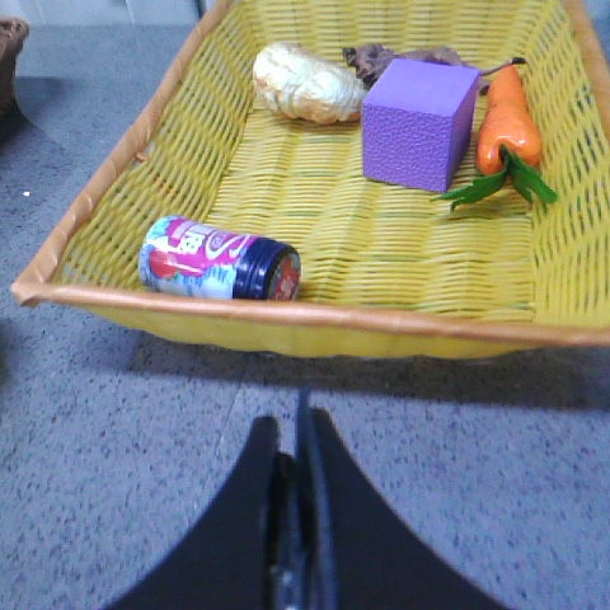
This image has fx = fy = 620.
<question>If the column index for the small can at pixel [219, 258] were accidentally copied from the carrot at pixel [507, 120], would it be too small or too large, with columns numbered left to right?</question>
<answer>too large</answer>
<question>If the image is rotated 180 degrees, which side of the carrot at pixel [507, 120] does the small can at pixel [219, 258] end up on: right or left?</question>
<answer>right</answer>
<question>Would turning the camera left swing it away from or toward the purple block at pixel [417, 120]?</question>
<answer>away from</answer>
